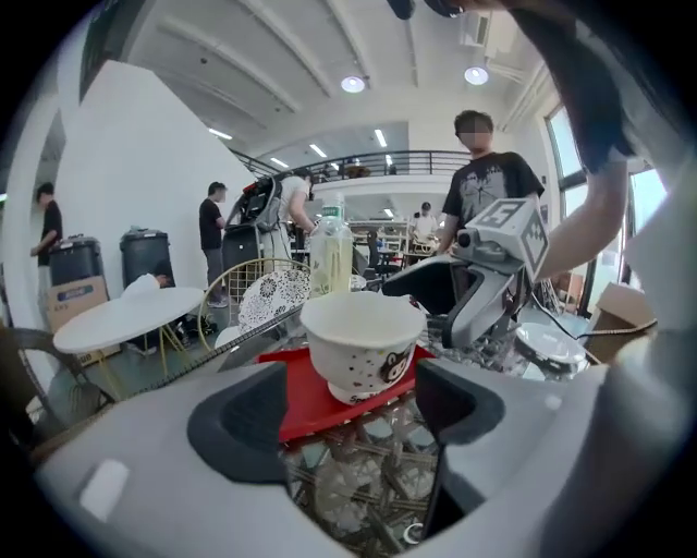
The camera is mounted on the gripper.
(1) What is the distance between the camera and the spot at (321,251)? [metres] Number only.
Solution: 0.302
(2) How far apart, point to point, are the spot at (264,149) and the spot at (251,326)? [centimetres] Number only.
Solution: 738.9
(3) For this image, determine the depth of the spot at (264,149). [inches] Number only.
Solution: 194.7
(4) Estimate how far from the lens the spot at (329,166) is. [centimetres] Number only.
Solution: 456.0
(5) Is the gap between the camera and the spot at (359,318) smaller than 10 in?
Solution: yes
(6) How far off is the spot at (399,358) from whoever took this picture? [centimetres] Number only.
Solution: 11.1
